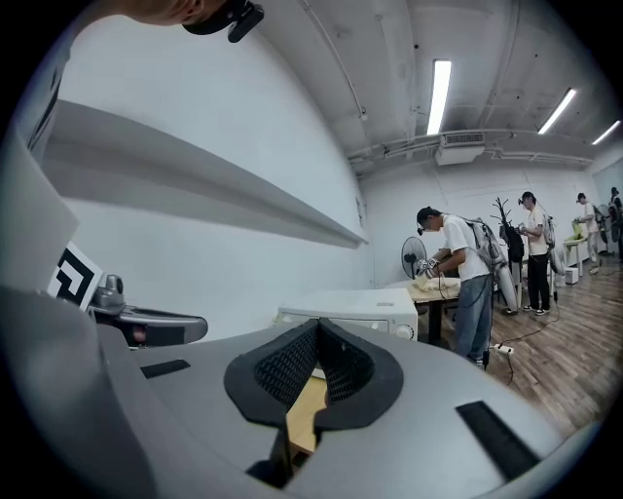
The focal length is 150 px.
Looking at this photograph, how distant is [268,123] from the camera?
0.57 metres

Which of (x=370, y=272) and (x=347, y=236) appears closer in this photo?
(x=347, y=236)

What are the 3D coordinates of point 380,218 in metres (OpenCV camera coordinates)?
(1.475, -0.651, 3.135)

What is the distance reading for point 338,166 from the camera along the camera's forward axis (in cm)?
172.9

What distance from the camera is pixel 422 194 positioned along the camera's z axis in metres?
2.64

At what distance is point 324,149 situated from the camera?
133.3 centimetres

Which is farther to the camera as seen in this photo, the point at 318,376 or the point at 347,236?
the point at 347,236

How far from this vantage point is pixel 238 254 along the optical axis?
566 millimetres

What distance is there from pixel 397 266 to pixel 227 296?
3.15 meters

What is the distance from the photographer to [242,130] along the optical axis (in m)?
0.43

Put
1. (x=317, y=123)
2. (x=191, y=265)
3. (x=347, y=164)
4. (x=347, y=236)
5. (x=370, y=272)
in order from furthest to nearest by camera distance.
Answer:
(x=370, y=272) → (x=347, y=164) → (x=347, y=236) → (x=317, y=123) → (x=191, y=265)

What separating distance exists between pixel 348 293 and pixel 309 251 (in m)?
0.58

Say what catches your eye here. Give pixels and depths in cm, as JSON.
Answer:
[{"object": "round knob", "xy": [404, 332], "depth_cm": 29.3}]

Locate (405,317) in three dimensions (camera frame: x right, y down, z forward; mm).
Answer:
(218, 168, 302)

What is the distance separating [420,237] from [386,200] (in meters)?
1.09

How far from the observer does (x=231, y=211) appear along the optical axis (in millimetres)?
553

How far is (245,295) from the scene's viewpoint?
57.0 cm

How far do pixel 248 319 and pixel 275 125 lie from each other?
37.50 inches
